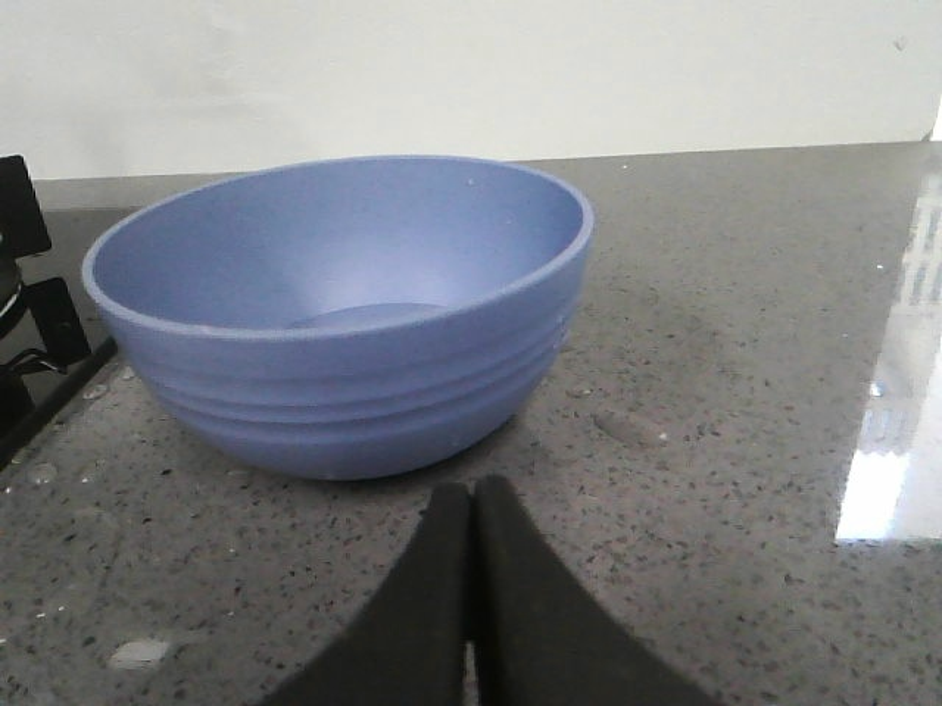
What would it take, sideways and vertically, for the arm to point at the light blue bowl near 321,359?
To line the gripper up with the light blue bowl near 321,359, it should move 3.4 cm to the left and 1.0 cm up.
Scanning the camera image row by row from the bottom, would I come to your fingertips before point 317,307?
Yes.
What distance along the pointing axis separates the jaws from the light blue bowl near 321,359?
The light blue bowl near 321,359 lies ahead of the gripper tips, along the gripper axis, by 5.0 cm.
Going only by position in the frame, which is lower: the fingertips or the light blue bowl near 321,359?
The fingertips are lower in the frame.
